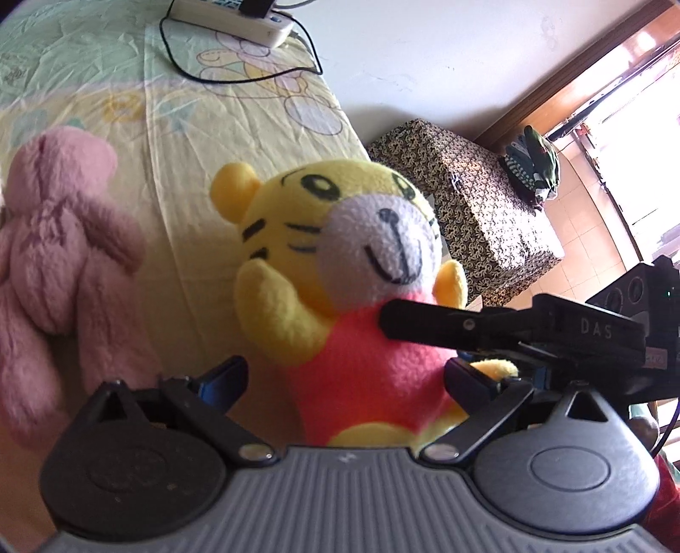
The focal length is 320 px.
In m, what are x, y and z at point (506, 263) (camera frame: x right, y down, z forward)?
(0.367, -0.044, 0.680)

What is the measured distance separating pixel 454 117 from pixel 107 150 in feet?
3.382

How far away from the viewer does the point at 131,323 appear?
10.5 cm

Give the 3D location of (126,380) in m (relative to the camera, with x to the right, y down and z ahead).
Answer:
(-0.083, 0.036, 0.092)

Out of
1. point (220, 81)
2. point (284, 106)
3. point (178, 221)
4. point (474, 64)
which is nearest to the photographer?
point (178, 221)

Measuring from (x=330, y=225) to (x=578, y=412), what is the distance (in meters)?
0.119

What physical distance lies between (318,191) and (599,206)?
232.3 cm

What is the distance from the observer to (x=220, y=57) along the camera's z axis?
0.253 m

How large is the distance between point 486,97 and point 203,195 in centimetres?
101.6

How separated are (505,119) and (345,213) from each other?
1173mm

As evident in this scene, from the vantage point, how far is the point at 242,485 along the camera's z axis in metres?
0.049

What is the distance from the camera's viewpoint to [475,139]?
42.50 inches

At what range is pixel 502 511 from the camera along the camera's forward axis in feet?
0.134

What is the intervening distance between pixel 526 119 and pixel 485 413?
1244 millimetres

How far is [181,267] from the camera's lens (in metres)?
0.159

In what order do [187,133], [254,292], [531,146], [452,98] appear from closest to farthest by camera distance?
[254,292]
[187,133]
[452,98]
[531,146]

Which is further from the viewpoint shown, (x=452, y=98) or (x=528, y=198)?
(x=528, y=198)

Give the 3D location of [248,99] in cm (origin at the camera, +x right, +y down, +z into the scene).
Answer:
(-9.4, -16.9, 24.7)

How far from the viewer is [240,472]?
53mm

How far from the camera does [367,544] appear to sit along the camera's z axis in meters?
0.037

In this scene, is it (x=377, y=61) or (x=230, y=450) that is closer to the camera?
(x=230, y=450)

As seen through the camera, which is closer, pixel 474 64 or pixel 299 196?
pixel 299 196

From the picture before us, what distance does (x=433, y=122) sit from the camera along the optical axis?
899 millimetres
